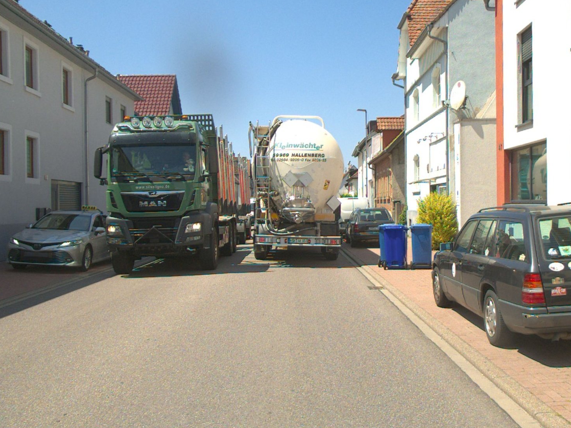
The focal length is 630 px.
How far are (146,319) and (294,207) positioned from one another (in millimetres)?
7483

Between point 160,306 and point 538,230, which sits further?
point 160,306

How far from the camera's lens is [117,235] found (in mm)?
15260

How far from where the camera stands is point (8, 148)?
18443 mm

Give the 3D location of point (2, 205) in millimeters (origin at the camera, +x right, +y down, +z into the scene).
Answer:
(-7879, -241, 18123)

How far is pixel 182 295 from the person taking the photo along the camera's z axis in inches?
448

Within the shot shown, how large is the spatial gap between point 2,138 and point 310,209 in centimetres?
911

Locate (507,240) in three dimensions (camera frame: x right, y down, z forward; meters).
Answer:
(2.68, 0.31, 7.50)

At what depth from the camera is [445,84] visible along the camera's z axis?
22.0m

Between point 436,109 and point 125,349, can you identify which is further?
point 436,109

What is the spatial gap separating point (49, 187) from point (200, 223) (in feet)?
28.1

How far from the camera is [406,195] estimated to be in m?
31.0

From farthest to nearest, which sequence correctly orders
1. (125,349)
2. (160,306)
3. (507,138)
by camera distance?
(507,138), (160,306), (125,349)

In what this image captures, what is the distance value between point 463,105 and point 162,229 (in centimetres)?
1170

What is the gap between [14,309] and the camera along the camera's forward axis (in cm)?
1061

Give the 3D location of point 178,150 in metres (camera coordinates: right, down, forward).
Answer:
(-2.88, -1.64, 17.27)

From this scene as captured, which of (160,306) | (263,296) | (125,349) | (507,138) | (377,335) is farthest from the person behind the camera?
(507,138)

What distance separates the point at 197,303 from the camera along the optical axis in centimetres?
1016

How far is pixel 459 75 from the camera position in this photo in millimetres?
21577

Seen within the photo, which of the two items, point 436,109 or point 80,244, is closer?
point 80,244

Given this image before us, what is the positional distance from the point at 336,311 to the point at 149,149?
960 cm

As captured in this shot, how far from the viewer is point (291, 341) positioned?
23.9 feet

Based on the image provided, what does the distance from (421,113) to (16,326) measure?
21.0 m
